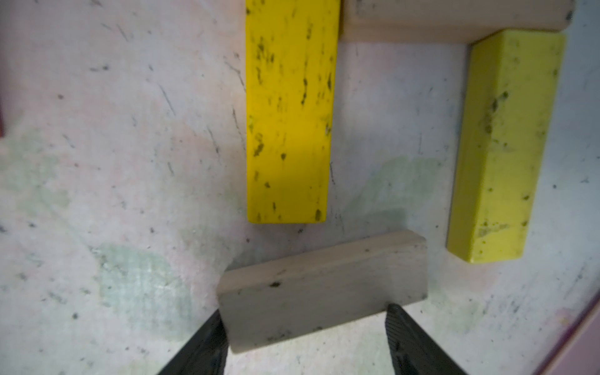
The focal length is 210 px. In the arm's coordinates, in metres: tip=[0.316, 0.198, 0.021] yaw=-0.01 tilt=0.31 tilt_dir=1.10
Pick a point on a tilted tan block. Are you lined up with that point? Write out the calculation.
Tilted tan block: pixel (322, 285)
Going straight down, the gripper lands at: (304, 314)
Error right in the picture: about 0.007 m
Error up in the picture: about 0.018 m
Picture right, in the arm's axes = (cos(yaw), sin(yaw)) = (cos(-0.01), sin(-0.01)) = (1.000, -0.010)
Picture up, in the arm's axes = (-sin(yaw), cos(yaw)) = (0.010, 1.000)
Move = error right * picture right + error up * picture up = 0.007 * (1.000, -0.010) + 0.018 * (0.010, 1.000) = (0.007, 0.018) m
New position = tip + move = (0.316, 0.198) + (0.007, 0.018) = (0.323, 0.216) m
Distance to move = sqrt(0.007^2 + 0.018^2) = 0.019 m
Lined up (within 0.02 m)? 0.019 < 0.02, so yes
